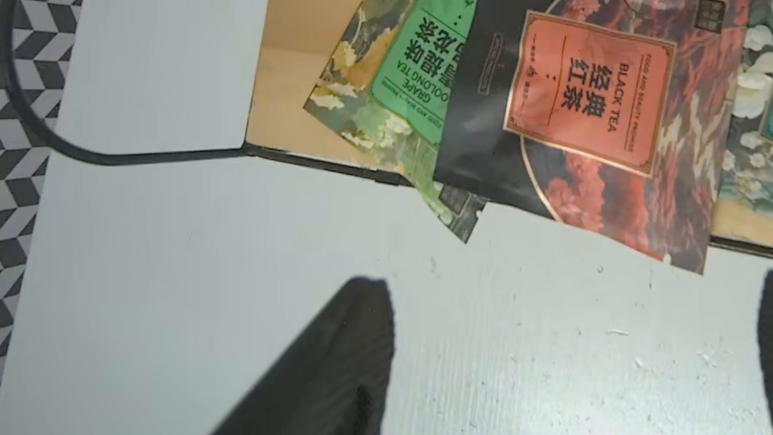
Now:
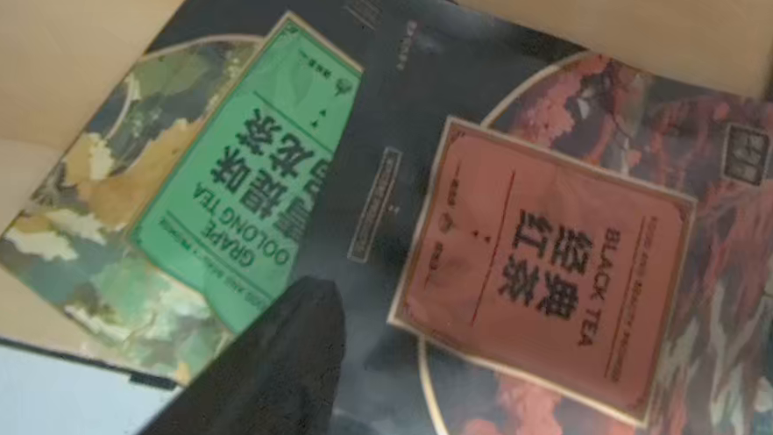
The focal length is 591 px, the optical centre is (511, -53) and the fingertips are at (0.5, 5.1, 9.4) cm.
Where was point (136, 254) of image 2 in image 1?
[372, 101]
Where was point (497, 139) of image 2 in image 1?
[555, 20]
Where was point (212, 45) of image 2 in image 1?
out of view
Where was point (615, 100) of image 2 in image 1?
out of view
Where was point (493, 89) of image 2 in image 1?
out of view
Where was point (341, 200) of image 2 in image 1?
[471, 63]
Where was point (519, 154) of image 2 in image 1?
[568, 26]
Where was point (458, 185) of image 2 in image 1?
[535, 48]
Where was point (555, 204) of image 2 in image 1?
[590, 53]
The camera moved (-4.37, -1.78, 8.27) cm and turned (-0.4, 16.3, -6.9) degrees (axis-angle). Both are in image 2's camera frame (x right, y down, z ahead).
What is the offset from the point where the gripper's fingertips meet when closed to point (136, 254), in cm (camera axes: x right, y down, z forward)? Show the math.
In image 1: (372, 101)
Lens distortion: small
Corrected for the turn = (372, 101) rotated by (0.4, -16.3, 6.9) degrees = (156, 84)
Parallax in y = 84 - 254 = -170 px
Pixels from centre = 84 - (-53) = 137 px
Depth = (focal length * move down - pixels from centre * move ahead) / parallax = (591 * (-1.78) - 137 * 8.27) / (-170) = (-1051.98 - 1132.99) / (-170) = -2184.97 / (-170) = 12.9 cm
Right of the camera ≈ -8.3 cm
Down from the camera ≈ 6.2 cm
Offset = (right, down, depth) - fingertips = (-8.3, 6.2, 12.9) - (0.5, 5.1, 9.4) = (-8.8, 1.1, 3.5) cm
Would the fingertips close on that exact spot? no
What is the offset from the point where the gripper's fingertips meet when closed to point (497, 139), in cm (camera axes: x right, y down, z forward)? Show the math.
In image 1: (555, 20)
Lens distortion: small
Corrected for the turn = (555, 20) rotated by (0.4, -16.3, 6.9) degrees = (376, 12)
Parallax in y = 12 - 139 = -127 px
Pixels from centre = 12 - (-53) = 65 px
Depth = (focal length * move down - pixels from centre * move ahead) / parallax = (591 * (-1.78) - 65 * 8.27) / (-127) = (-1051.98 - 537.55) / (-127) = -1589.53 / (-127) = 12.5 cm
Right of the camera ≈ -0.3 cm
Down from the camera ≈ 3.8 cm
Offset = (right, down, depth) - fingertips = (-0.3, 3.8, 12.5) - (0.5, 5.1, 9.4) = (-0.8, -1.3, 3.1) cm
Would the fingertips close on that exact spot? no
